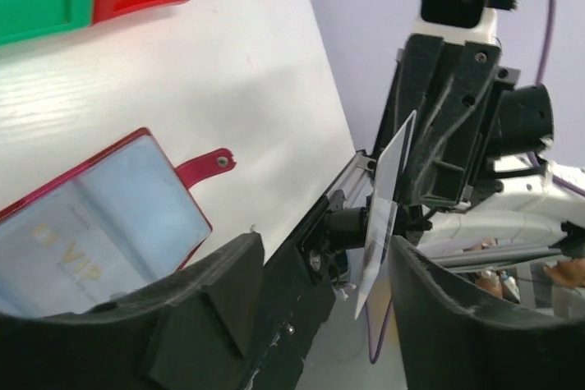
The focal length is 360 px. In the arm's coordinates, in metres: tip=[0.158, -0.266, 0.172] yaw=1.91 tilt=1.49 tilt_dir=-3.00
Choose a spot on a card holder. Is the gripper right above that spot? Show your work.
Card holder: at (101, 233)
Where the gripper would land: (86, 278)
Error right in the image ≈ 0.000 m
Error up in the image ≈ 0.028 m
Image right, in the arm's axes = (cos(yaw), sin(yaw)) = (cos(1.91), sin(1.91)) = (-0.333, 0.943)
Image up, in the arm's axes = (-sin(yaw), cos(yaw)) = (-0.943, -0.333)
Move = error right · image right + error up · image up = 0.000 · (-0.333, 0.943) + 0.028 · (-0.943, -0.333) = (-0.026, -0.009) m
Target = tip + move = (0.158, -0.266) + (-0.026, -0.009) = (0.132, -0.275) m
Distance to move = √((-0.026)² + (-0.009)²) = 0.028 m
Lined up (within 0.02 m)? 0.028 ≥ 0.02, so no
